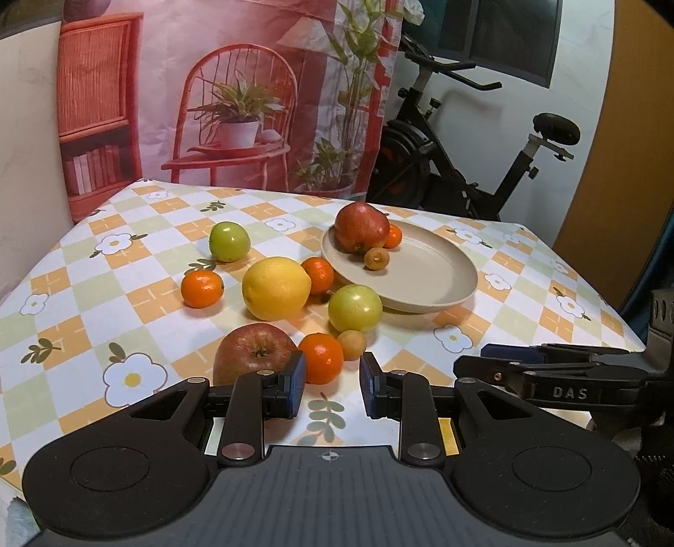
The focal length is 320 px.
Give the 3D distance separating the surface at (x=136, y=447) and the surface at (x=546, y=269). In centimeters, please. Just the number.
60.5
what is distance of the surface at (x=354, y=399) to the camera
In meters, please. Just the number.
0.229
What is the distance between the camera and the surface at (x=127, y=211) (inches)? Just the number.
16.6
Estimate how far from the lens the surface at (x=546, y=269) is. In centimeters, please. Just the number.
47.2
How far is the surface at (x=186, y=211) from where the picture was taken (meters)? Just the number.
0.442
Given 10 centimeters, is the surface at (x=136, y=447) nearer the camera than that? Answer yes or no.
Yes.
